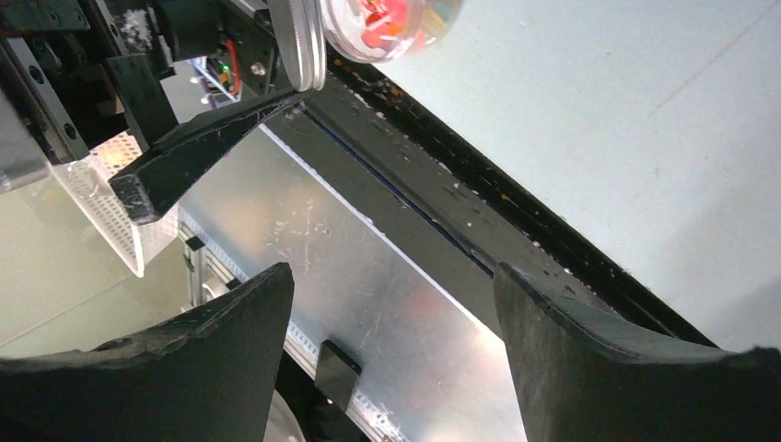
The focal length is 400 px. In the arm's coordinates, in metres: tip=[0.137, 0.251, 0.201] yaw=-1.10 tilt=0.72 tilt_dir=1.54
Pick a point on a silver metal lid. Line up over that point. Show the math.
Silver metal lid: pixel (297, 18)
Where the gripper would land: (560, 130)
Gap right in the picture: about -0.073 m
Gap up in the picture: about 0.080 m
Picture right, in the arm's axes = (cos(yaw), sin(yaw)) = (cos(-1.10), sin(-1.10)) = (0.454, -0.891)
Picture up, in the arm's axes = (-sin(yaw), cos(yaw)) = (0.891, 0.454)
Move = gap right * picture right + gap up * picture up = -0.073 * (0.454, -0.891) + 0.080 * (0.891, 0.454) = (0.038, 0.101) m
New position = tip + move = (0.137, 0.251) + (0.038, 0.101) = (0.175, 0.352) m
Distance to move = sqrt(0.038^2 + 0.101^2) = 0.108 m
Lined up before the move (within 0.02 m)? 0.108 >= 0.02, so no
